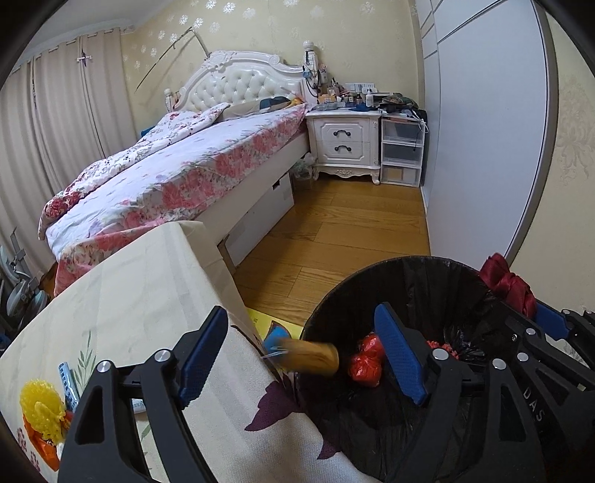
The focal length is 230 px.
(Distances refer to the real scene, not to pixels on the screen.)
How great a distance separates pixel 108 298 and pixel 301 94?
1.983m

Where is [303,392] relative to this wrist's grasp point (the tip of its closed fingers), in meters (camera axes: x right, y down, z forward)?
(0.003, 0.099, 0.054)

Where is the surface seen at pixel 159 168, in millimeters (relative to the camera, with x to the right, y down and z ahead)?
(-525, -302, 694)

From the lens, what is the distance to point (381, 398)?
0.709ft

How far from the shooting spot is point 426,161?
141.3 centimetres

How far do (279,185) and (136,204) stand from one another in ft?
2.955

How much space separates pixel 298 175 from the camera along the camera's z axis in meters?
1.490

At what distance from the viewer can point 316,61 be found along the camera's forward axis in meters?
1.392

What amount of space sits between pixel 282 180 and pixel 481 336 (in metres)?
1.281

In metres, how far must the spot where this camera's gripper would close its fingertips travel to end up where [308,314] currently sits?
0.790

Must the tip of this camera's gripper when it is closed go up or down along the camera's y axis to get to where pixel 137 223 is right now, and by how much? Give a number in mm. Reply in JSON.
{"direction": "up", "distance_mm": 108}

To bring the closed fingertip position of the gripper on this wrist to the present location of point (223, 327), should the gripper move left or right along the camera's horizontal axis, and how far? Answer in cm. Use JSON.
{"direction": "left", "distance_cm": 3.8}

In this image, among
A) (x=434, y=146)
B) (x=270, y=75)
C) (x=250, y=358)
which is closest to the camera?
(x=250, y=358)

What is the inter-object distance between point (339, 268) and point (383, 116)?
108.4 centimetres

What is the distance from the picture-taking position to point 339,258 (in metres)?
1.096

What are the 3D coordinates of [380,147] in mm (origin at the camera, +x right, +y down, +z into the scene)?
(574, -732, 1449)

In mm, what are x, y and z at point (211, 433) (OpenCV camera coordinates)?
(-55, 112, 98)

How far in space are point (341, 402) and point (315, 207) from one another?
4.357ft

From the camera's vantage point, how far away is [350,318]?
0.282m

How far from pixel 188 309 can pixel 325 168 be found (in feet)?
5.405

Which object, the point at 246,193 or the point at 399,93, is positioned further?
the point at 399,93

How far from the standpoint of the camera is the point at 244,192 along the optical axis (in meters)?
1.009

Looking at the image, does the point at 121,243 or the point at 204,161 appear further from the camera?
the point at 204,161

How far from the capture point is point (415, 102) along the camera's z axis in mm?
1313

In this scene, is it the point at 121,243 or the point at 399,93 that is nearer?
the point at 121,243

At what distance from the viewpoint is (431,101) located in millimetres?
1015

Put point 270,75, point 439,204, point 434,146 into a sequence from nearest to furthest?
point 439,204, point 434,146, point 270,75
